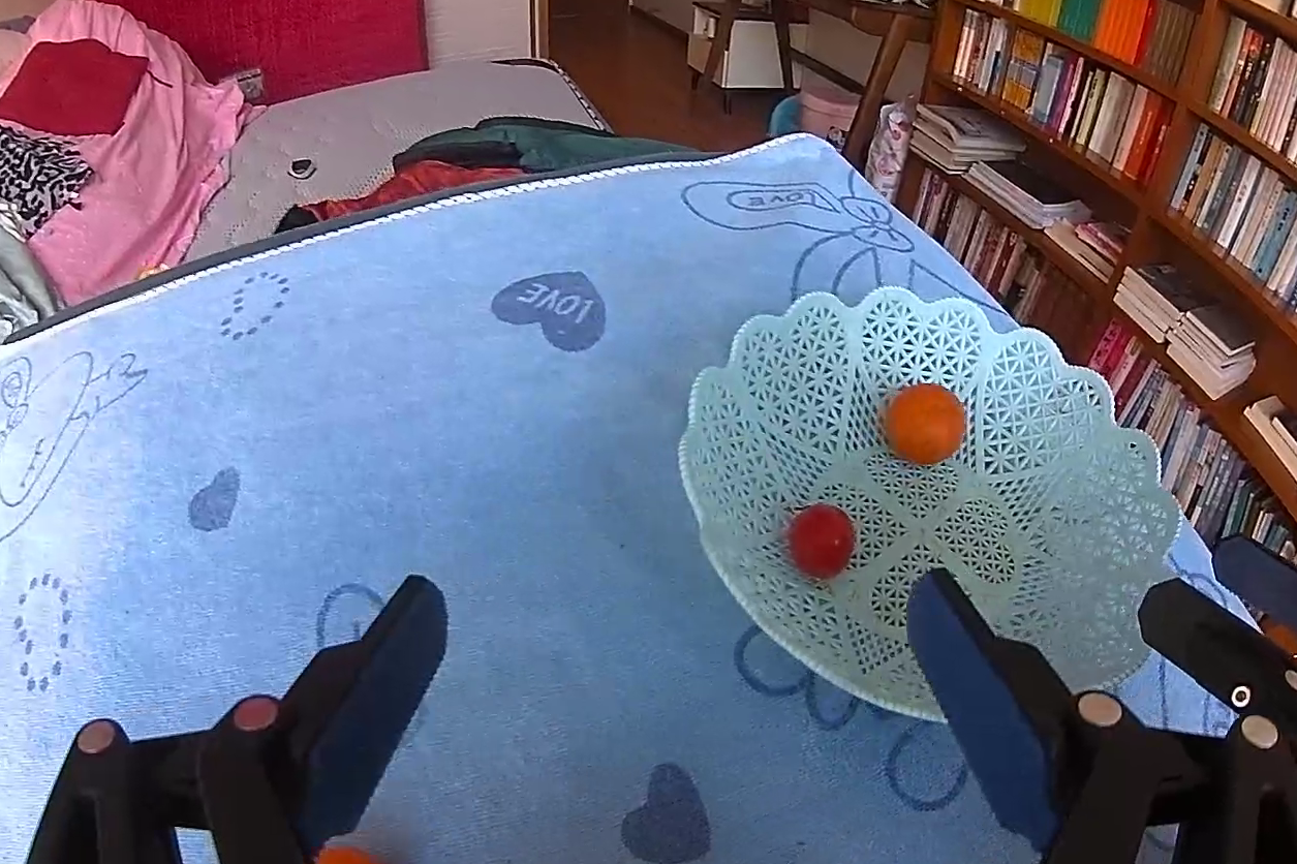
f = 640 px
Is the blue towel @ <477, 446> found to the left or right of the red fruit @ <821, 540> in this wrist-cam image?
left

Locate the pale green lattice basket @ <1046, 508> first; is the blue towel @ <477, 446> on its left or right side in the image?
left

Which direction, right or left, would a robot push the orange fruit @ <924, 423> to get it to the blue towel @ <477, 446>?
left

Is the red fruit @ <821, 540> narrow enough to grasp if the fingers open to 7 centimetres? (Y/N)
Y

